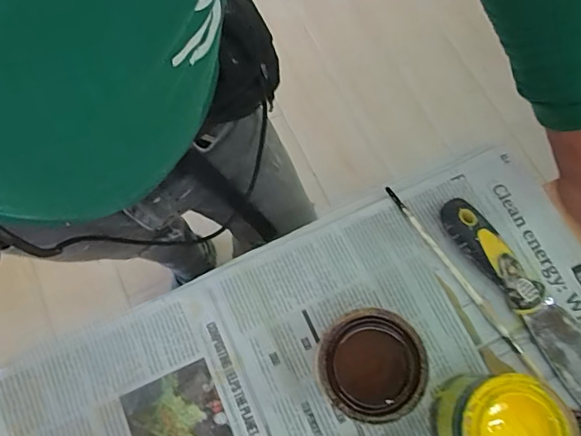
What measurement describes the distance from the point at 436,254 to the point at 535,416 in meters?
0.14

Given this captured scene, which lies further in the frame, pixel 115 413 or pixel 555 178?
pixel 555 178

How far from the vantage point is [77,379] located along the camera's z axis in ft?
1.22

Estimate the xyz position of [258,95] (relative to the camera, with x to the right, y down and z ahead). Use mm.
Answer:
(-35, -135, 512)

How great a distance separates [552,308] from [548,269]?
3.5 centimetres

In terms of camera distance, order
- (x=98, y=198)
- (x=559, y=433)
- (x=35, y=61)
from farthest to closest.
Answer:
(x=98, y=198) → (x=559, y=433) → (x=35, y=61)

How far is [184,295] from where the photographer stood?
38.9 cm

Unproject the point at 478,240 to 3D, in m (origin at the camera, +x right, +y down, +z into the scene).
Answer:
(0.155, 0.019, 0.377)

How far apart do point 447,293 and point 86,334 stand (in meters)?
0.30

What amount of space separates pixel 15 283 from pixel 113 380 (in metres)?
1.01

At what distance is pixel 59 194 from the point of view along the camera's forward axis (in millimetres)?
318

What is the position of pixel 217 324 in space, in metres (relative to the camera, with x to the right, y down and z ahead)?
(-0.059, 0.087, 0.380)

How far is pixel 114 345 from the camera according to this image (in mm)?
382

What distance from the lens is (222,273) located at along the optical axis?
1.296 ft

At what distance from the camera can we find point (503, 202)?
412 millimetres

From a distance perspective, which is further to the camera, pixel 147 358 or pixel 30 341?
pixel 30 341

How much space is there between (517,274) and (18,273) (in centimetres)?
123.5

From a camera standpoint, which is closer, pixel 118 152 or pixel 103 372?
pixel 118 152

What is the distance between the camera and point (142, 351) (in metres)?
0.38

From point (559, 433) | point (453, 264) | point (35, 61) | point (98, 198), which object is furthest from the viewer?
point (453, 264)

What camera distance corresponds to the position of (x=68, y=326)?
118.8 centimetres

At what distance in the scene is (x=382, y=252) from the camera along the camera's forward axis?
39.9cm

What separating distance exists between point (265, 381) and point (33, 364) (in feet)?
0.61
